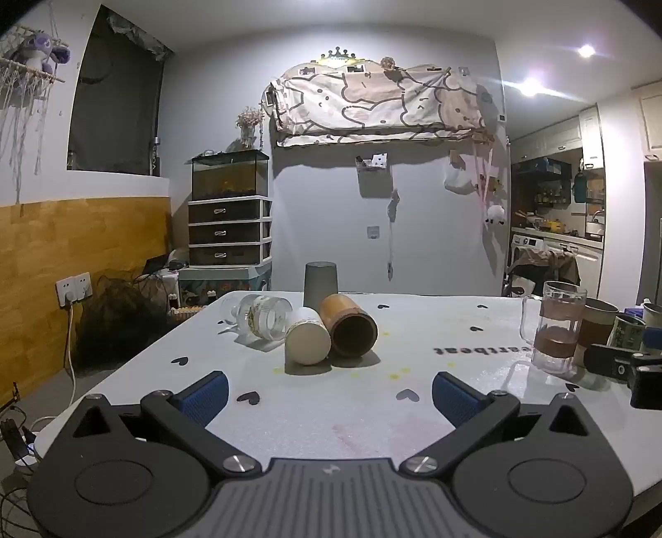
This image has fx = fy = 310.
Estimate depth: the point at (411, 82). Roughly 1.08m
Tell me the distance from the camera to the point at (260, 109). Roughly 1.20m
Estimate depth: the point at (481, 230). Roughly 1.26m
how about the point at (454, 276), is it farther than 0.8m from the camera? Yes
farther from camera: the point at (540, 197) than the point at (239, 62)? Yes
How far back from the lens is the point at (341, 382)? Roughly 0.38m
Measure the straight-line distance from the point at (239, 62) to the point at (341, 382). Roughly 1.55m
